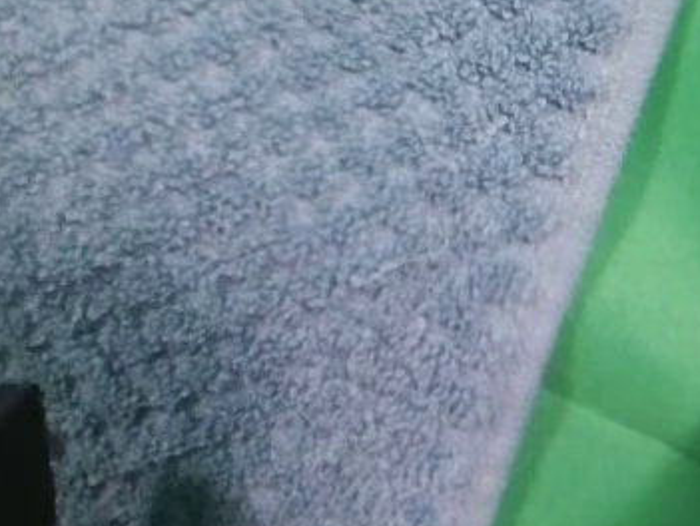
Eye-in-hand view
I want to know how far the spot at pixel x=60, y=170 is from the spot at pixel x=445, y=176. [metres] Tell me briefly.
About 0.055 m apart.

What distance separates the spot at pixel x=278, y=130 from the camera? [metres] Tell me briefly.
It's roughly 0.134 m from the lens.

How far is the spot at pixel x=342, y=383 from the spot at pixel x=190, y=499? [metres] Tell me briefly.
My estimate is 0.028 m.

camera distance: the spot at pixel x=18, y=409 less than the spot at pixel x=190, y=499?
Yes.

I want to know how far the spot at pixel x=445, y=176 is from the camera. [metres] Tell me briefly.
About 0.131 m from the camera.

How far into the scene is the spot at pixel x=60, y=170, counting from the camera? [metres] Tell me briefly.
I'd say 0.142 m.

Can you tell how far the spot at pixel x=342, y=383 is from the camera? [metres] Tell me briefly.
Estimated at 0.140 m.

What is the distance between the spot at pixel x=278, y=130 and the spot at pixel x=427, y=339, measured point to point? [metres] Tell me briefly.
Roughly 0.035 m.

